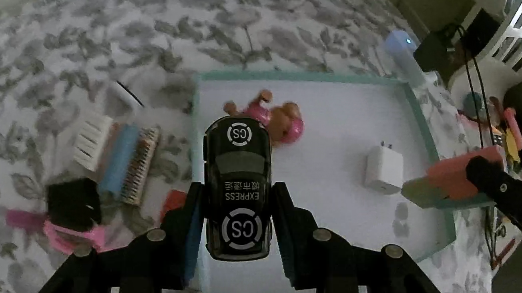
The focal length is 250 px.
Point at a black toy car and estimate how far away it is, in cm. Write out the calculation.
Location: (235, 142)
Opposite edges: (206, 189), (270, 188)
Span in pixels = √((270 - 206)² + (189 - 188)²) = 64 px
Real span ≈ 2.8 cm
Depth = focal length · real span / span in pixels = 250 · 2.8 / 64 = 10.9 cm
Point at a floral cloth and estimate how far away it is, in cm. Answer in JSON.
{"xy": [73, 47], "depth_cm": 29.7}
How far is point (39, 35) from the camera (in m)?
0.31
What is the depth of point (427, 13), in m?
0.42
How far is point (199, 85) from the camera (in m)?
0.25
